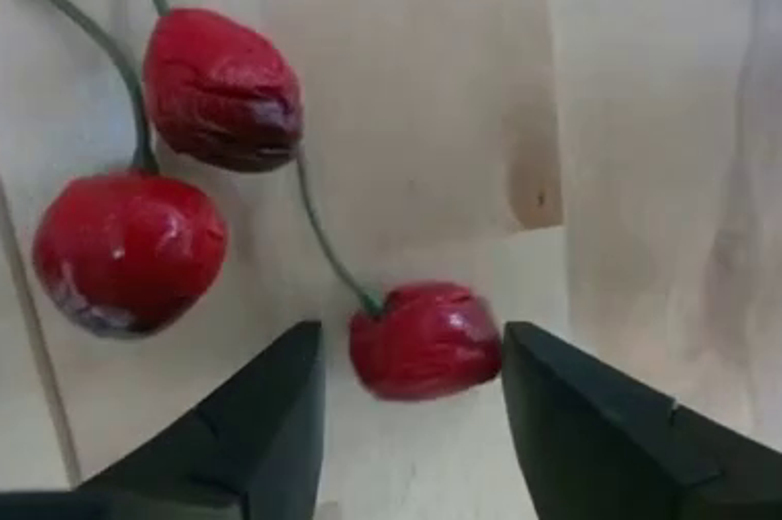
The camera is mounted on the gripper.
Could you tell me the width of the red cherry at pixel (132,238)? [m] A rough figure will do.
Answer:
0.02
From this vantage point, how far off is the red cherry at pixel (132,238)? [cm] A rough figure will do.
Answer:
8
